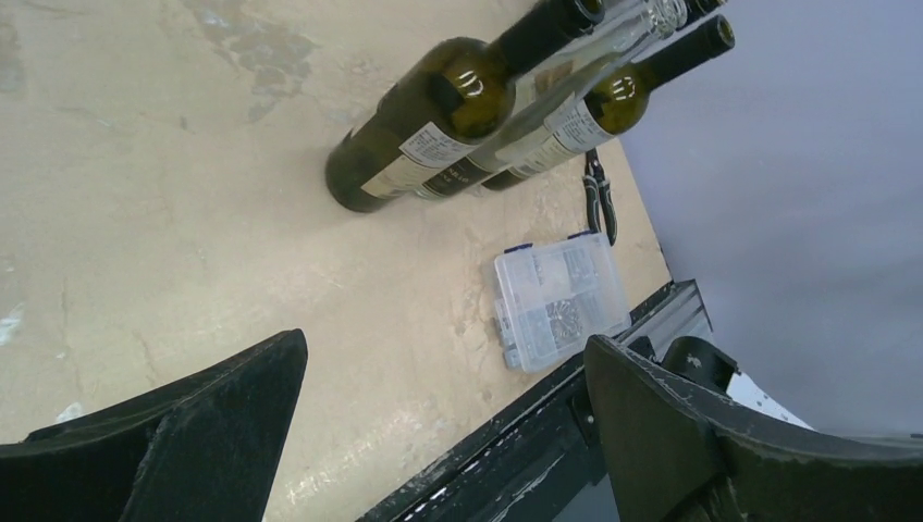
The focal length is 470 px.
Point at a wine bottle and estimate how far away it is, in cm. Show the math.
Position in the image: (606, 114)
Endpoints: (489, 189), (730, 28)
Size in pixels = sqrt((730 - 489)**2 + (189 - 28)**2) = 290 px
True size ~ 29.0 cm
Depth = focal length * true size / size in pixels = 470 * 29.0 / 290 = 47.0 cm
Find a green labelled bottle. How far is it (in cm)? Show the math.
Position in the image: (443, 109)
Endpoints: (425, 56), (498, 129)
Size in pixels = sqrt((498 - 425)**2 + (129 - 56)**2) = 103 px
True size ~ 6.9 cm
Depth = focal length * true size / size in pixels = 470 * 6.9 / 103 = 31.5 cm
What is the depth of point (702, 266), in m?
0.809
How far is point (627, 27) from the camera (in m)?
0.310
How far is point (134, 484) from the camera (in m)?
0.072
